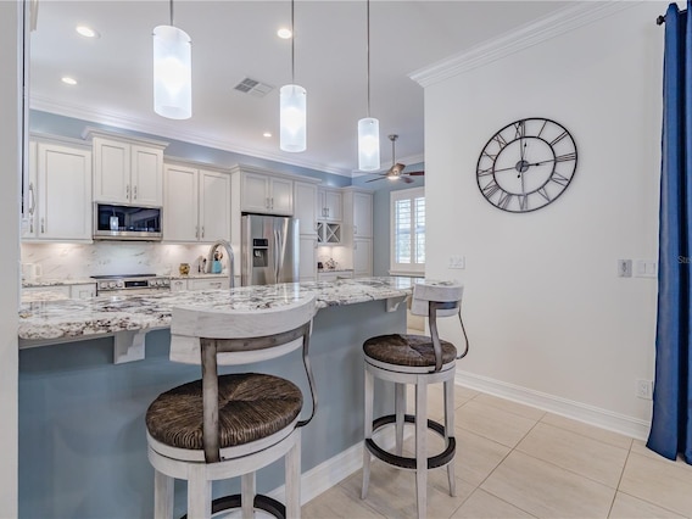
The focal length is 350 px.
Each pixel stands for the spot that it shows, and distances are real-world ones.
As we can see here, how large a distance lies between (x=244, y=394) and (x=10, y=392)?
565mm

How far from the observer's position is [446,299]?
59.1 inches

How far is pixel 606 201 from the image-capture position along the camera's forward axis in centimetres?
245

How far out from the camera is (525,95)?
2.80 metres

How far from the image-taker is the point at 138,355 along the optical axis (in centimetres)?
113

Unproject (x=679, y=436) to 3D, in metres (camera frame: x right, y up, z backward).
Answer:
(1.91, -1.02, -2.09)

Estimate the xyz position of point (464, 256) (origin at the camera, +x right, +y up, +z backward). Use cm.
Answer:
(105, 3, -314)

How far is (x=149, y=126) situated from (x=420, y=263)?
177 inches

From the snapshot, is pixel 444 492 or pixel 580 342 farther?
pixel 580 342

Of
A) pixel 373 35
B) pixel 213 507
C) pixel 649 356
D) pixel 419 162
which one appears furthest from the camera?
pixel 419 162

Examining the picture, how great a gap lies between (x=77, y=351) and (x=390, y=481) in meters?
1.60

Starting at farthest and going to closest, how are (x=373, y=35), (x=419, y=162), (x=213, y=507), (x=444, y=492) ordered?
(x=419, y=162)
(x=373, y=35)
(x=444, y=492)
(x=213, y=507)

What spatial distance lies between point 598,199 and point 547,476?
1803 mm

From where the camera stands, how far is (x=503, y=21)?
2.64 m

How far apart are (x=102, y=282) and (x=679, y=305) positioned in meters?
4.81

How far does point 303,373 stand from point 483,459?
1221mm

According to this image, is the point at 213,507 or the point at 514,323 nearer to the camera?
the point at 213,507

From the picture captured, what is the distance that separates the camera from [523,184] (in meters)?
2.81

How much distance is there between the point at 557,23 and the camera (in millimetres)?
2600

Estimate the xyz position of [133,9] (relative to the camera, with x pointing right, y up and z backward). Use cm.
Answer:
(-151, 177, -239)

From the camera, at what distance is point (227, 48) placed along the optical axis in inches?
113

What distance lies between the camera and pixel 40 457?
99 centimetres

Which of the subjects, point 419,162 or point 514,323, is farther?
point 419,162
